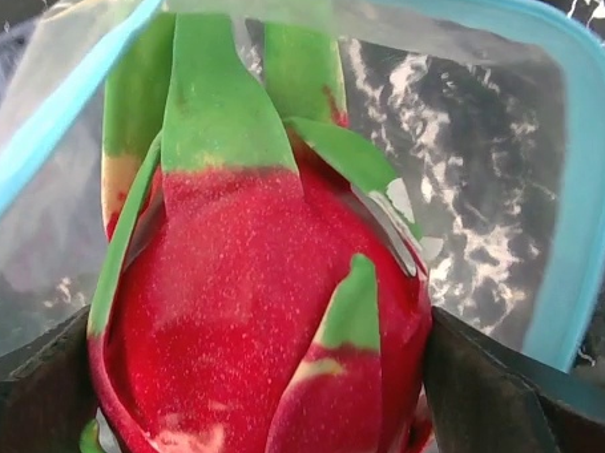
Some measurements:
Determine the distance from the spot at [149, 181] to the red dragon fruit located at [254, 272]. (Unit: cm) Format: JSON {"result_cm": 3.8}
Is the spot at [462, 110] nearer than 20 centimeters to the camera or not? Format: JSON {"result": false}
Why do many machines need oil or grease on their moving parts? It reduces friction and wear where the parts rub together.
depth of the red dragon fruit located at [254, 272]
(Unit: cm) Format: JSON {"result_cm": 11.9}
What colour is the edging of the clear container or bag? Light blue
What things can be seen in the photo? A dragon fruit, a clear container or bag with light blue edges, dark gripper fingers and a dark surface with pale marbling.
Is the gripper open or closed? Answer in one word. Open
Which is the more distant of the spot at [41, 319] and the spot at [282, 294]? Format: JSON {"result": "spot at [41, 319]"}
